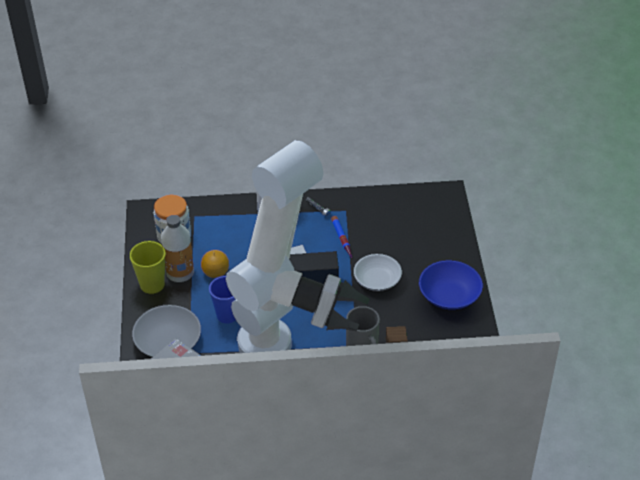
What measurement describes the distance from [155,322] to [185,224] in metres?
0.26

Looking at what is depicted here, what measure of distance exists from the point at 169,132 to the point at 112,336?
2.900 ft

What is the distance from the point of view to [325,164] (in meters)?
3.99

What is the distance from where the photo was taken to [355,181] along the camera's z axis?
393.4 centimetres

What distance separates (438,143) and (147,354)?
1715 mm

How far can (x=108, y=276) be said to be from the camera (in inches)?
143.99

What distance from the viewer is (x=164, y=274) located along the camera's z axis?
2.78 meters

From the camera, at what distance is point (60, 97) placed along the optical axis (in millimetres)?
4237

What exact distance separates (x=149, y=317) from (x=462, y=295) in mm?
704

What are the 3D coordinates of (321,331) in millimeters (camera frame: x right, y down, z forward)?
(3, 202, 2709)

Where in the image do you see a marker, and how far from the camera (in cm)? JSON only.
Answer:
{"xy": [341, 234], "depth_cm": 289.3}

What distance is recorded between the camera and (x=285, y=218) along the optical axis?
7.298 feet

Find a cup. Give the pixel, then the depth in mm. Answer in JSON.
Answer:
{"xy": [222, 300], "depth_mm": 2655}

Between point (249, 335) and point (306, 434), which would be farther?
point (249, 335)

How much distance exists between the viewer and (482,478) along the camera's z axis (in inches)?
98.06

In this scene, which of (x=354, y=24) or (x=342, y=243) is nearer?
(x=342, y=243)

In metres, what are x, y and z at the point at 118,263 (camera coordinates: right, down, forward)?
(-0.607, 0.071, 3.694)

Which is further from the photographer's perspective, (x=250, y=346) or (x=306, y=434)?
(x=250, y=346)

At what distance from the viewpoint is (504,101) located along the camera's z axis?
13.793 feet
